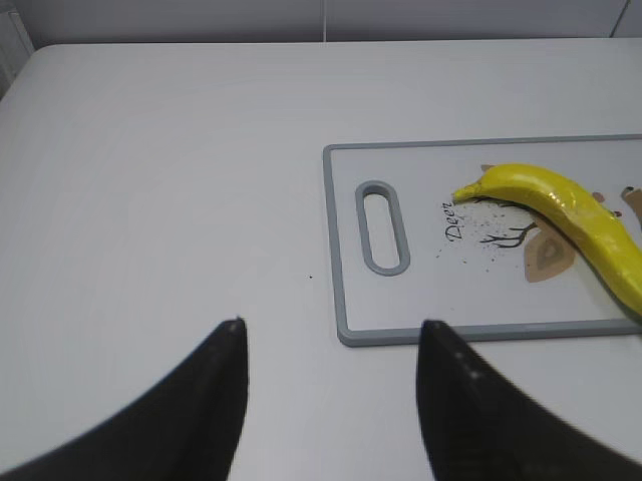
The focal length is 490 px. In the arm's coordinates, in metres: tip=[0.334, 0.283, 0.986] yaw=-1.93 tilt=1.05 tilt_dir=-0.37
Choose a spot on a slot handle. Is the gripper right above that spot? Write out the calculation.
Slot handle: at (383, 226)
Where the gripper would land: below the picture
Error right in the picture ~ 0.055 m
Error up in the picture ~ 0.240 m
Picture right, in the arm's axes = (cos(yaw), sin(yaw)) = (cos(-1.93), sin(-1.93)) = (-0.352, -0.936)
Picture up, in the arm's axes = (-sin(yaw), cos(yaw)) = (0.936, -0.352)
Move = error right * picture right + error up * picture up = 0.055 * (-0.352, -0.936) + 0.240 * (0.936, -0.352) = (0.205, -0.136) m
New position = tip + move = (0.334, 0.283) + (0.205, -0.136) = (0.539, 0.147) m
Length of the move = sqrt(0.205**2 + (-0.136)**2) = 0.246 m
Lined up (within 0.02 m)? 0.246 >= 0.02, so no
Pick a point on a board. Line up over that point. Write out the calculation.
Board: at (341, 252)
Where the gripper would land: below the picture
Error right in the picture ~ 0.016 m
Error up in the picture ~ 0.209 m
Picture right, in the arm's axes = (cos(yaw), sin(yaw)) = (cos(-1.93), sin(-1.93)) = (-0.352, -0.936)
Picture up, in the arm's axes = (-sin(yaw), cos(yaw)) = (0.936, -0.352)
Move = error right * picture right + error up * picture up = 0.016 * (-0.352, -0.936) + 0.209 * (0.936, -0.352) = (0.190, -0.089) m
New position = tip + move = (0.334, 0.283) + (0.190, -0.089) = (0.524, 0.194) m
Length of the move = sqrt(0.190**2 + (-0.089)**2) = 0.210 m
Lined up to begin with (within 0.02 m)? 0.210 >= 0.02, so no
